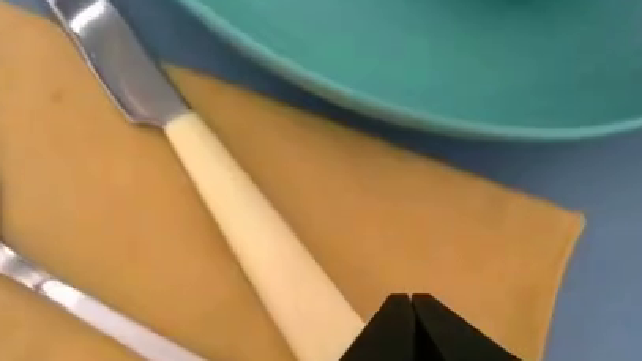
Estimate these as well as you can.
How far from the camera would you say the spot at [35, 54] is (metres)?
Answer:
0.141 m.
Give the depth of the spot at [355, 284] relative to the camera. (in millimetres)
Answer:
129 mm.
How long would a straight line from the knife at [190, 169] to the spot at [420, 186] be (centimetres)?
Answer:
6.0 cm.
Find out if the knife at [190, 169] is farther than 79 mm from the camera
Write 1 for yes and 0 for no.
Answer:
1
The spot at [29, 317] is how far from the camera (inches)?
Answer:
4.6 in.
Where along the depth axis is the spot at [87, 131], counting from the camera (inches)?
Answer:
5.3 in.
